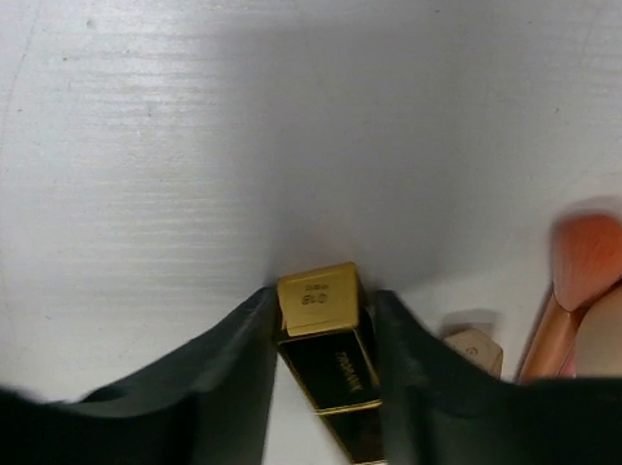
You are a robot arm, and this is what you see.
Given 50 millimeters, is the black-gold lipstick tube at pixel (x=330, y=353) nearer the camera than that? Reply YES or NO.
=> NO.
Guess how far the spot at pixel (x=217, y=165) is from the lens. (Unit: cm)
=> Somewhere near 11.9 centimeters.
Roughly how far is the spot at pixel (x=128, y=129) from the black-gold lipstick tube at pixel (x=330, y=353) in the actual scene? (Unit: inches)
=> Best guess: 2.9 inches.
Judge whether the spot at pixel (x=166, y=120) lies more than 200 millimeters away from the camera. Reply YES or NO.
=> NO.
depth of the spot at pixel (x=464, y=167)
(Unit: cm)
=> Roughly 11.8 centimeters from the viewpoint.
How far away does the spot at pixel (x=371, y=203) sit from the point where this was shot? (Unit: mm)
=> Approximately 125 millimeters.
